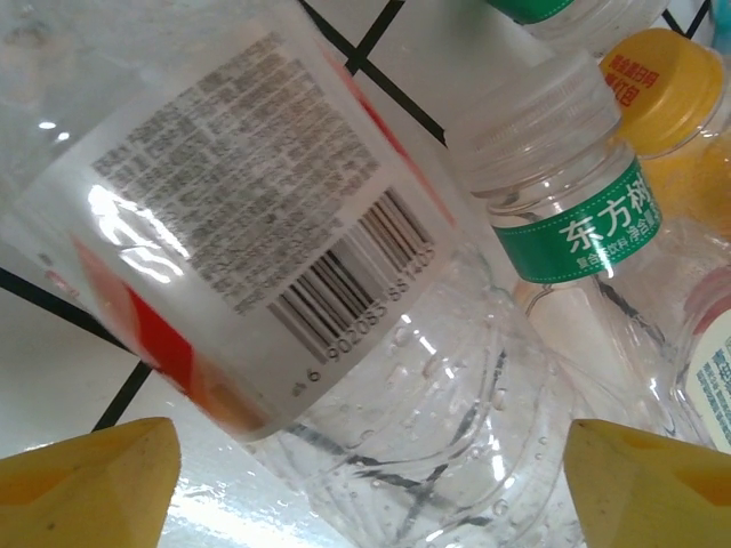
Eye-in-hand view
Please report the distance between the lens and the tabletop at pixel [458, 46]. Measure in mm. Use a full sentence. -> From the viewpoint of this photo, the tabletop at pixel [458, 46] is 141 mm away.
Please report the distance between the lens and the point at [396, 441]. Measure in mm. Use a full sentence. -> From the viewpoint of this photo, the point at [396, 441] is 144 mm away.
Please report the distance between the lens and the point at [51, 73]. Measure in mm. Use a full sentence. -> From the viewpoint of this photo, the point at [51, 73] is 104 mm away.
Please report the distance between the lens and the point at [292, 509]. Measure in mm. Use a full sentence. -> From the viewpoint of this photo, the point at [292, 509] is 136 mm away.
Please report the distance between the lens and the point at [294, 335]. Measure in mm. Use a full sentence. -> From the viewpoint of this photo, the point at [294, 335] is 71 mm away.
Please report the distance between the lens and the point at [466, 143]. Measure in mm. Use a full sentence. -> From the viewpoint of this photo, the point at [466, 143] is 116 mm away.
